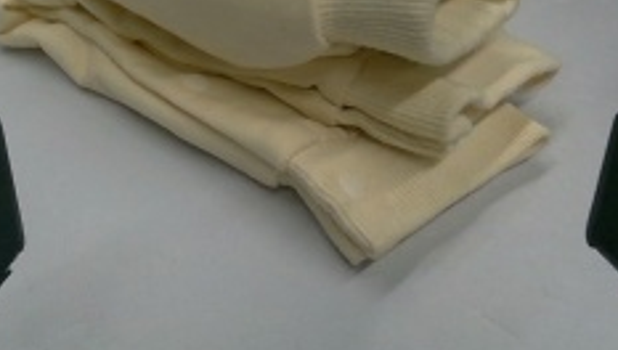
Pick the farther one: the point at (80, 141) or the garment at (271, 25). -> I think the point at (80, 141).
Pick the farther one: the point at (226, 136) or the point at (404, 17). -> I think the point at (226, 136).
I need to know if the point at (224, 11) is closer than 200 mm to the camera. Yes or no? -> yes
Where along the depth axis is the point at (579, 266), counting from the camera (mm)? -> 171 mm.
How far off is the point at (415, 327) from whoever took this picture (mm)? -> The point at (415, 327) sits about 150 mm away.
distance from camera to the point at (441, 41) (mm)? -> Depth: 158 mm.
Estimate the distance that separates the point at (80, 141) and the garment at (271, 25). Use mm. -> approx 78 mm
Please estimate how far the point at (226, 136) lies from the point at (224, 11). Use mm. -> I'd say 36 mm.
